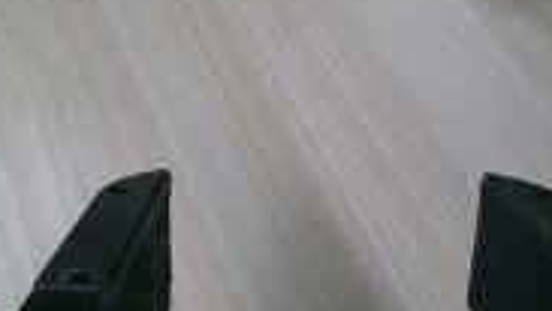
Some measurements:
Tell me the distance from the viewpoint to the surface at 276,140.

6.3 inches

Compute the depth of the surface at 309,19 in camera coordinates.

6.7 inches

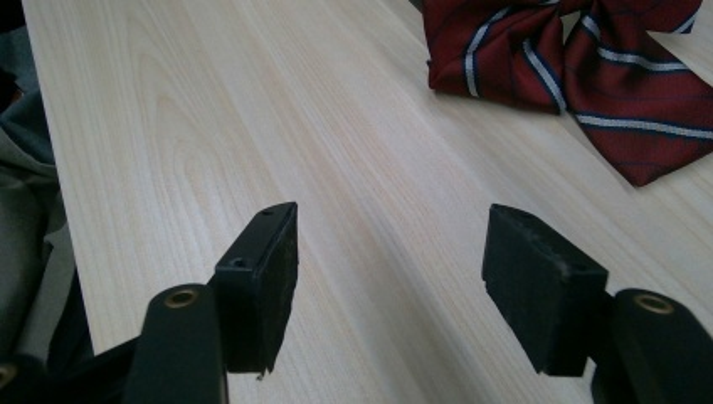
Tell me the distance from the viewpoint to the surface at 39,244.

10.3 inches

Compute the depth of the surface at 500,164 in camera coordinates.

6.9 inches

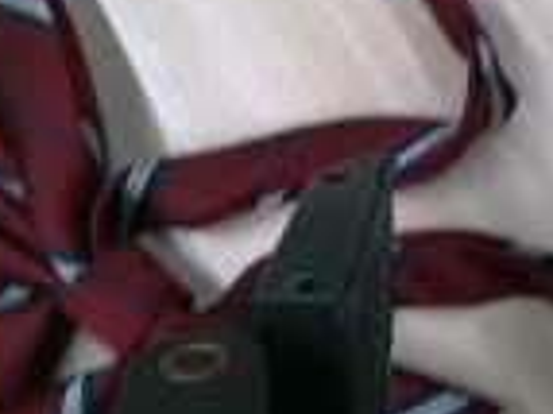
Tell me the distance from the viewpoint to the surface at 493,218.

5.8 inches

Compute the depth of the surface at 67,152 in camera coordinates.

6.1 inches

